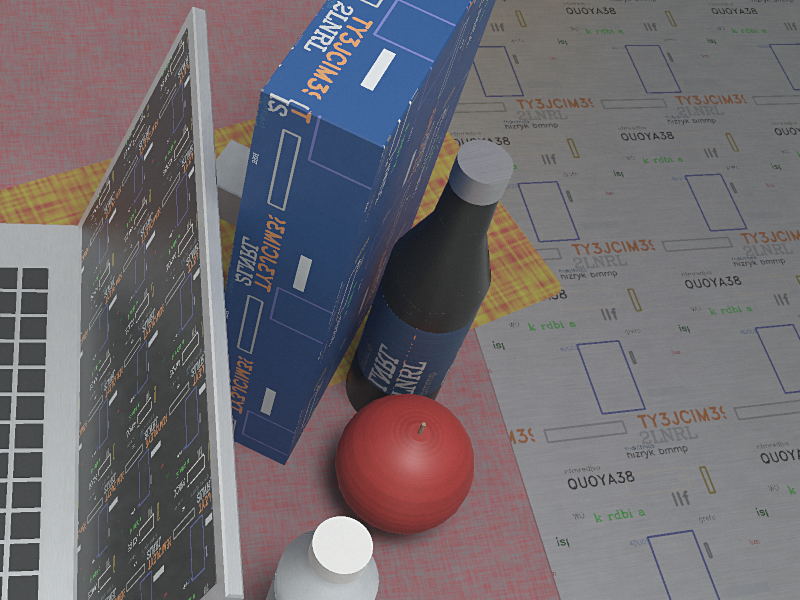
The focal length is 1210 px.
Measure the straight-line distance from the box near column 334, row 195 to the bottle near column 432, row 285. 13 centimetres
please estimate depth for the bottle near column 432, row 285 67 centimetres
For this image, determine the depth of the box near column 334, row 195. 55 centimetres
Pixel column 494, row 146 — depth? 63 centimetres
From the camera's point of view, which is nearer: pixel column 750, row 539 or pixel column 759, row 140? pixel column 750, row 539
Looking at this photo, what's the depth of pixel column 740, row 466? 194 centimetres
Estimate depth: pixel column 593, row 162. 226 centimetres
Which is farther from the spot the photo was taken from, pixel column 644, row 205 or pixel column 760, row 33? pixel column 760, row 33
